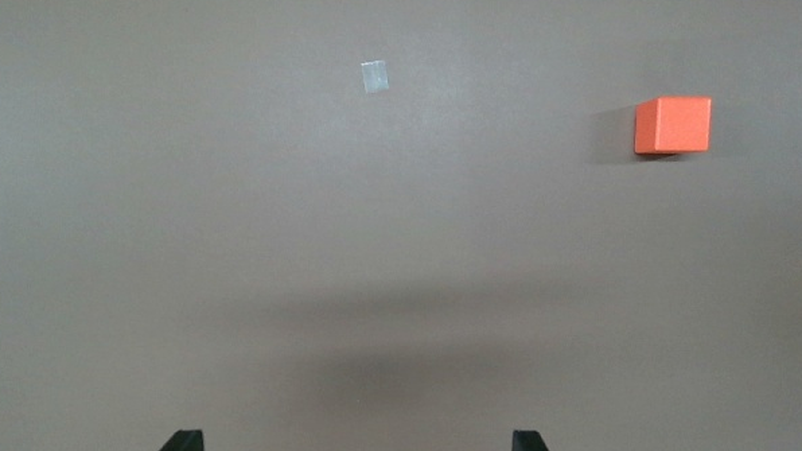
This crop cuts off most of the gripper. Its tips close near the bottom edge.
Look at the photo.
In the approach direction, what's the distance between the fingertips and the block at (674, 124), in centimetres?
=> 32.9 centimetres
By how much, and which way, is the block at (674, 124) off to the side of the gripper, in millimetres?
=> Right: 270 millimetres
